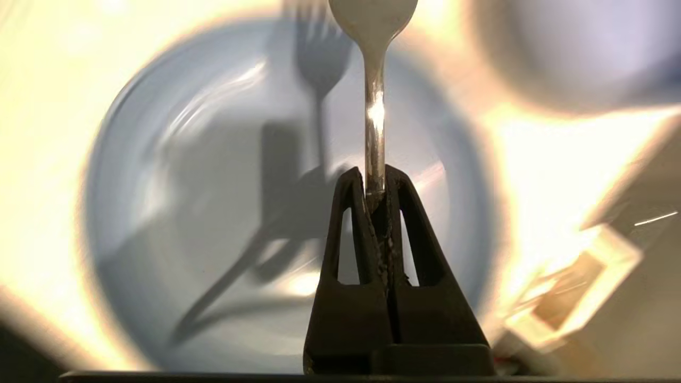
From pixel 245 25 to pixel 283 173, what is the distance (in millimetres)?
79

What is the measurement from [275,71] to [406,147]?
0.081 m

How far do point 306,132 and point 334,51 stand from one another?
0.044 metres

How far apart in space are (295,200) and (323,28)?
9.1 centimetres

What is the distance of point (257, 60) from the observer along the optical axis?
0.182 metres

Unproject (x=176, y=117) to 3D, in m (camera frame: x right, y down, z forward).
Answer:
(-0.089, -0.043, 0.187)

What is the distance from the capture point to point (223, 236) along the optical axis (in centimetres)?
19.0

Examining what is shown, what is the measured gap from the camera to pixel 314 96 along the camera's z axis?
0.601ft

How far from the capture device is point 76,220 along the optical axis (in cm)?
18.9

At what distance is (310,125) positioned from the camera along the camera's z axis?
0.608 feet

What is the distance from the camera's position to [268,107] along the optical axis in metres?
0.185

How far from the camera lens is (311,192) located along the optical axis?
0.188 metres

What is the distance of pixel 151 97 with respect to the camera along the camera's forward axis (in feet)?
0.604

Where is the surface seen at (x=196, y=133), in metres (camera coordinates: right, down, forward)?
(-0.079, -0.034, 0.189)

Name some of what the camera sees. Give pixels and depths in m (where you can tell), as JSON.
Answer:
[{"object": "plate", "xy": [213, 213], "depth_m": 0.189}, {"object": "cutlery box", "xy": [574, 287]}, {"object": "slim silver metal utensil", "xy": [374, 106]}]
